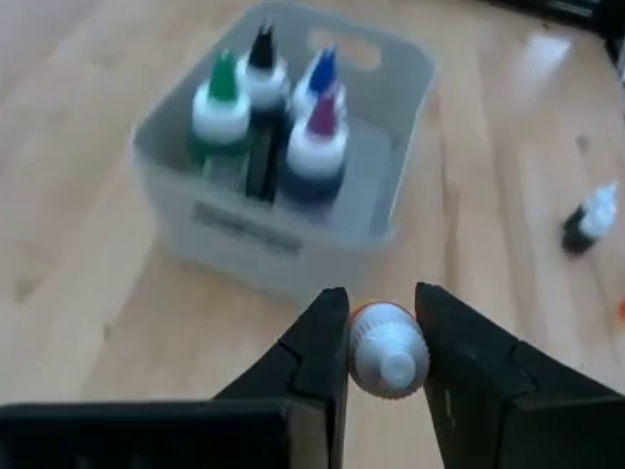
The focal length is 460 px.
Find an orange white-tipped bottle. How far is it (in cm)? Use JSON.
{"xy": [387, 351], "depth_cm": 8.2}
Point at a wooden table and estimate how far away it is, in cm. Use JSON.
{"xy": [6, 144], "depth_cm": 30.8}
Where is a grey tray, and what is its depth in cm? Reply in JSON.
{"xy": [249, 225], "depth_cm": 23.2}
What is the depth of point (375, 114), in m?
0.381
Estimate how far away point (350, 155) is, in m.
0.369
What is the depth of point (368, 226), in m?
0.328
